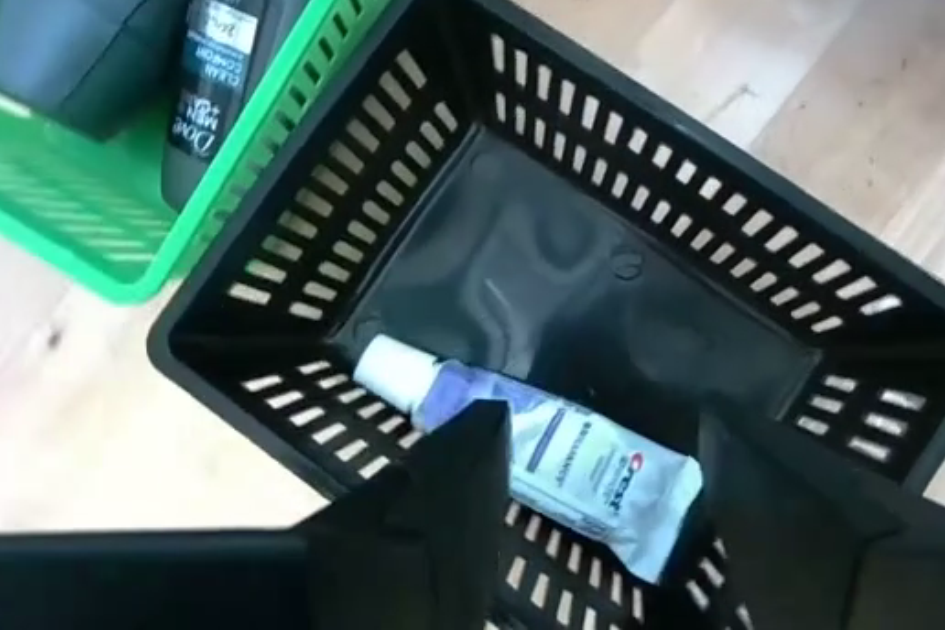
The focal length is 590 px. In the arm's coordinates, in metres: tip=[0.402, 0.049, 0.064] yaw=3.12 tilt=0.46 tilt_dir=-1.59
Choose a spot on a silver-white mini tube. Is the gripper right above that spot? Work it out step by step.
Silver-white mini tube: pixel (561, 456)
Spot straight below the gripper: (581, 395)
Gap right in the picture ≈ -0.007 m
Gap up in the picture ≈ -0.015 m
Picture right, in the arm's axes = (cos(yaw), sin(yaw)) = (cos(3.12), sin(3.12)) = (-1.000, 0.022)
Picture up, in the arm's axes = (-sin(yaw), cos(yaw)) = (-0.022, -1.000)
Move = gap right × picture right + gap up × picture up = -0.007 × (-1.000, 0.022) + (-0.015) × (-0.022, -1.000) = (0.007, 0.015) m
Target = tip + move = (0.402, 0.049) + (0.007, 0.015) = (0.409, 0.064) m
Distance to move = √(0.007² + 0.015²) = 0.017 m
Lined up (within 0.02 m)? 0.017 < 0.02, so yes
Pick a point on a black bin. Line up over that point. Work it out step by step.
Black bin: pixel (909, 319)
Spot straight below the gripper: (581, 395)
Gap right in the picture ≈ 0.073 m
Gap up in the picture ≈ 0.020 m
Picture right, in the arm's axes = (cos(yaw), sin(yaw)) = (cos(3.12), sin(3.12)) = (-1.000, 0.022)
Picture up, in the arm's axes = (-sin(yaw), cos(yaw)) = (-0.022, -1.000)
Move = gap right × picture right + gap up × picture up = 0.073 × (-1.000, 0.022) + 0.020 × (-0.022, -1.000) = (-0.073, -0.018) m
Target = tip + move = (0.402, 0.049) + (-0.073, -0.018) = (0.329, 0.031) m
Distance to move = √((-0.073)² + (-0.018)²) = 0.075 m
Lined up before the move (within 0.02 m)? 0.075 ≥ 0.02, so no
